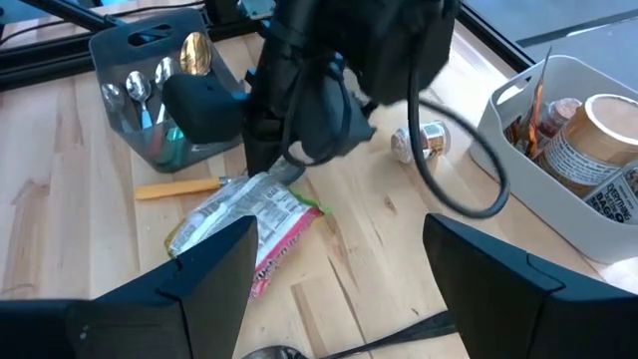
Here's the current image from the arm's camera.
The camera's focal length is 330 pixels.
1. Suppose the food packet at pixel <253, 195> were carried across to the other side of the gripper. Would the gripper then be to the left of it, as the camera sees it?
yes
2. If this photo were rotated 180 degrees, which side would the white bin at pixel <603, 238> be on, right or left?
left
